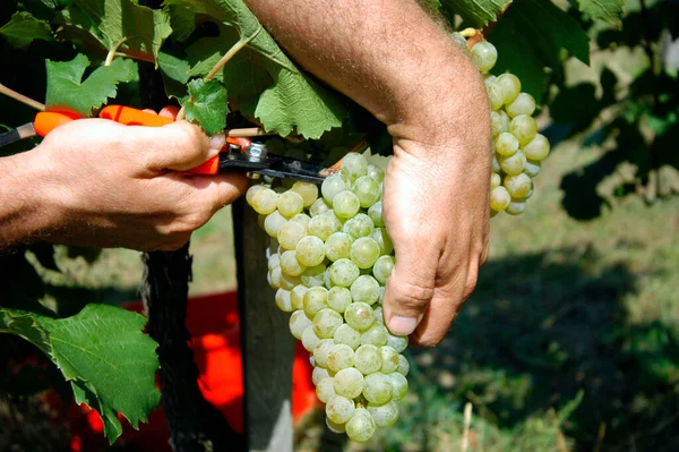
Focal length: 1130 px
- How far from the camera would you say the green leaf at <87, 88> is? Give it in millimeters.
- 670 mm
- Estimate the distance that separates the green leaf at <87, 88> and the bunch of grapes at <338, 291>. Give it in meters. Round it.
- 0.19 m
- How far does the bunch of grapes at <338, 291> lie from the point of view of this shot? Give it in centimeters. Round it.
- 65 cm
